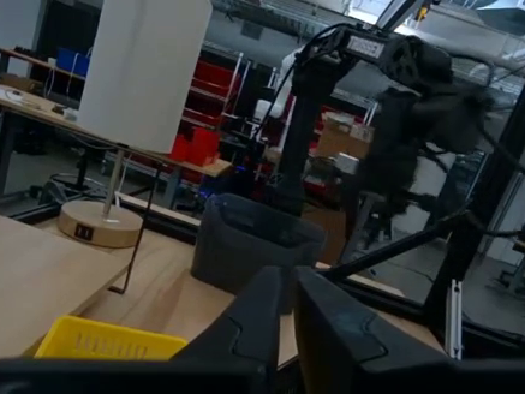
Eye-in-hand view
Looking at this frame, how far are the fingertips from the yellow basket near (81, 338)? About 27.5 centimeters straight-line.
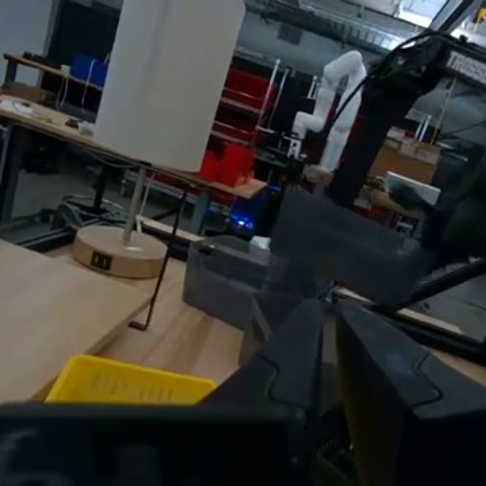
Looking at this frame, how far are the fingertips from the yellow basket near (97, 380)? About 27.5 centimeters straight-line.
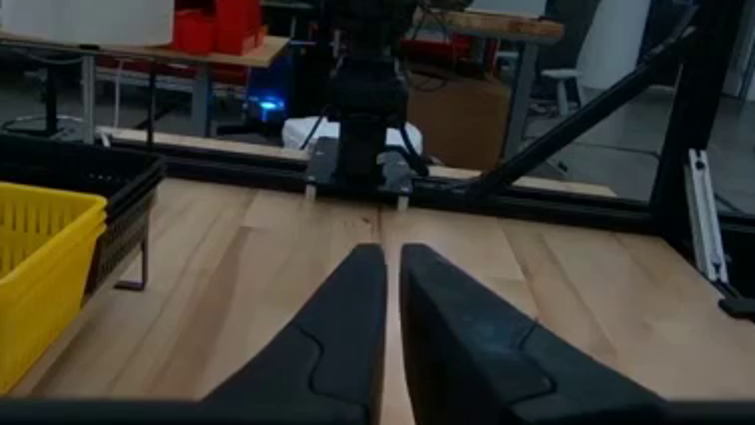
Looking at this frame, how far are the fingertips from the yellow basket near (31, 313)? About 25.8 centimeters straight-line.
